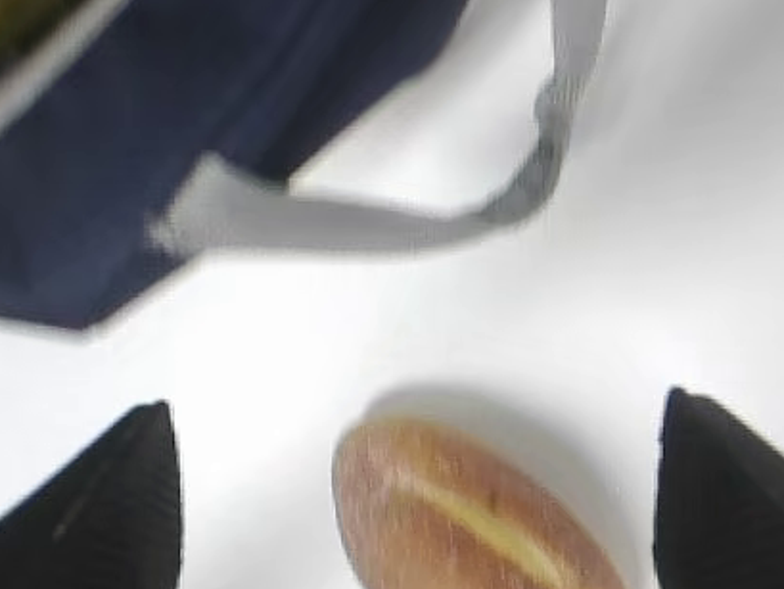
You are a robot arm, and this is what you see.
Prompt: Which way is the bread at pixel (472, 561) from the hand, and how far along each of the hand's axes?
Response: 0.9 in right, 6.0 in down, 6.0 in forward.

